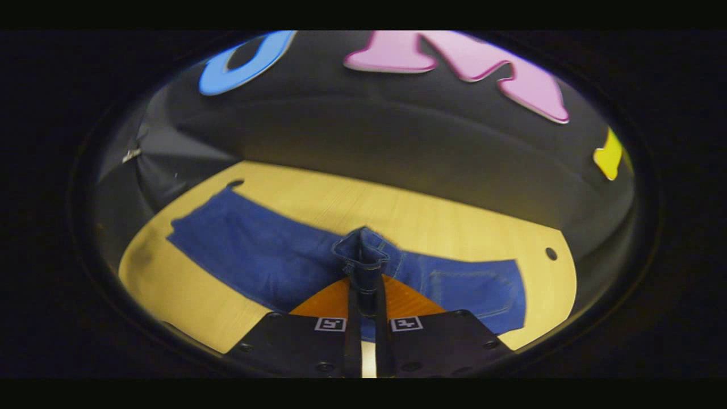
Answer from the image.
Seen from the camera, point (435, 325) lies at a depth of 61 mm.
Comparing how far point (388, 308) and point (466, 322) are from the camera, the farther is point (388, 308).
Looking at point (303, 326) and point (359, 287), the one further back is point (359, 287).
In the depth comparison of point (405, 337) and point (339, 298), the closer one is point (405, 337).
